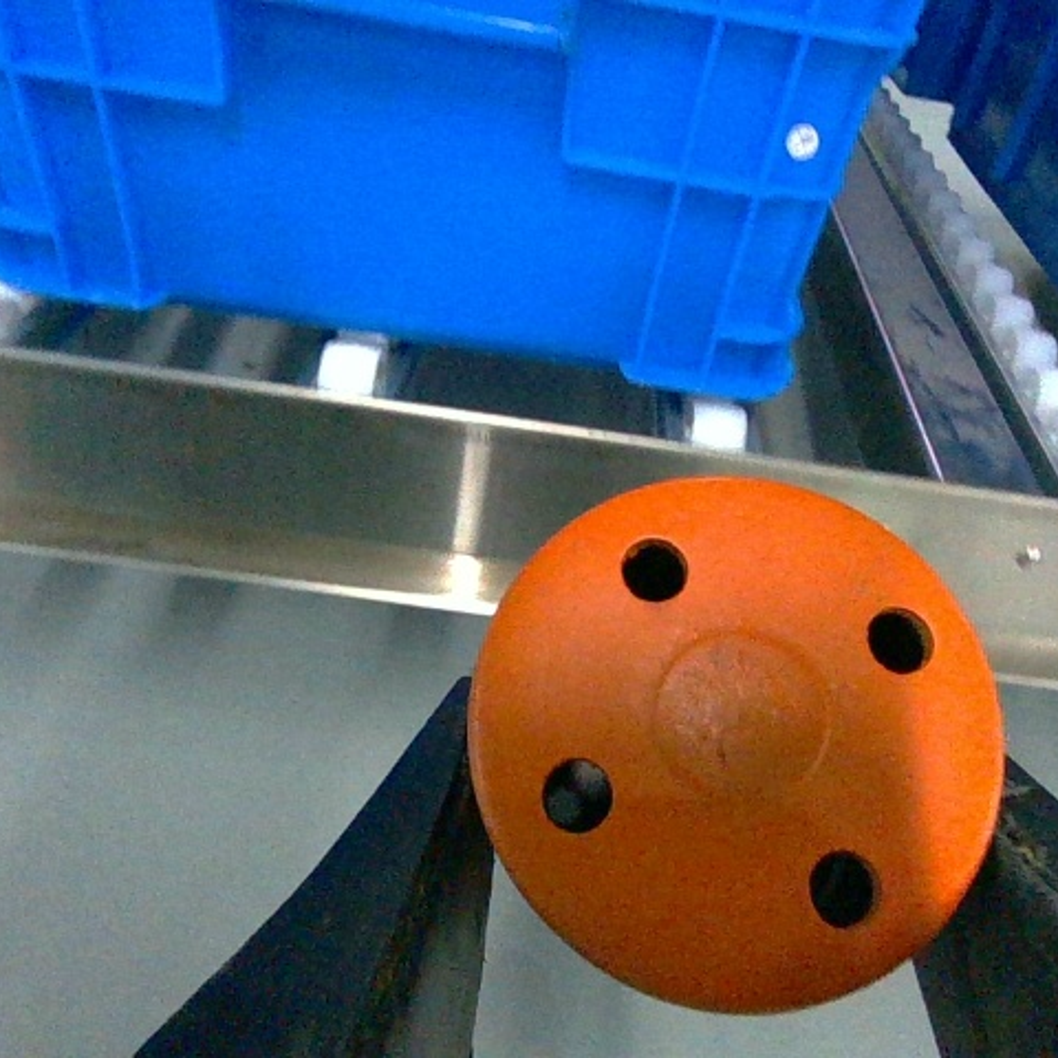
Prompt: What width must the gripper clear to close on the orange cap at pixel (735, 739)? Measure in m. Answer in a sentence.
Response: The true width of the orange cap at pixel (735, 739) is 0.044 meters.

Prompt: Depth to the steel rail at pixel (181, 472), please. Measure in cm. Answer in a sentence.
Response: Measured from the camera, the steel rail at pixel (181, 472) is 29.2 centimeters away.

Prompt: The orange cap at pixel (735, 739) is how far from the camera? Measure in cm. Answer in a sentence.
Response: The estimated depth of the orange cap at pixel (735, 739) from the camera is 7.0 centimeters.

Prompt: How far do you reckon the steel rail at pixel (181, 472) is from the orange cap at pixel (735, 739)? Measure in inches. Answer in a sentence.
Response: The real-world distance between the steel rail at pixel (181, 472) and the orange cap at pixel (735, 739) is approximately 10.5 inches.

